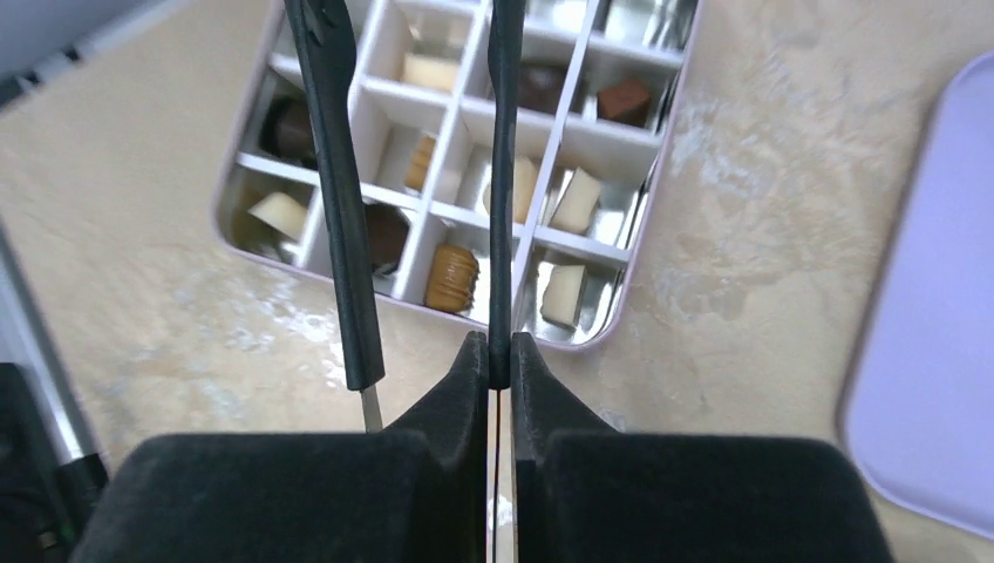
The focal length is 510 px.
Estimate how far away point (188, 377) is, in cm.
27.4
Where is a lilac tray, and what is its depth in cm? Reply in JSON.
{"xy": [919, 409], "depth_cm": 23.5}
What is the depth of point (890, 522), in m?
0.23
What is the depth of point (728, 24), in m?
0.26
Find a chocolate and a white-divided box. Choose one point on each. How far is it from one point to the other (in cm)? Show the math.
Chocolate: at (623, 99), depth ≈ 22.4 cm
White-divided box: at (608, 41), depth ≈ 21.3 cm
Difference in the image plane ≈ 2.2 cm
Depth difference = 22.4 - 21.3 = 1.1 cm
Total distance = √(difference in the image plane² + depth difference²) = √(2.2² + 1.1²) = 2.5 cm
